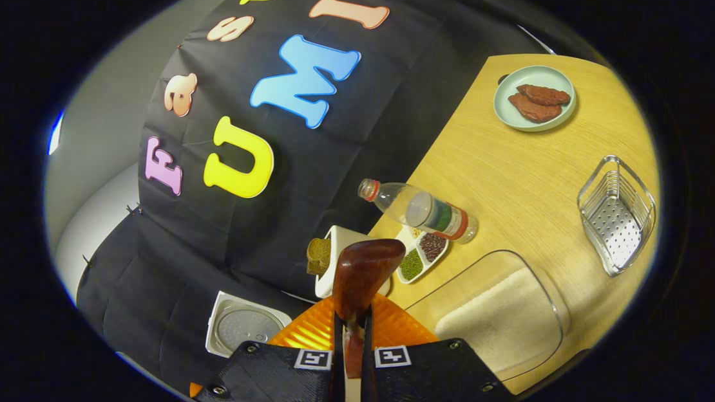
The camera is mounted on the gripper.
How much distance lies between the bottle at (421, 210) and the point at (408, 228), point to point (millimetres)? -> 261 millimeters
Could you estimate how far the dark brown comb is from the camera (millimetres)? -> not in frame
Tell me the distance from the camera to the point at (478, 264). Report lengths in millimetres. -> 303 millimeters
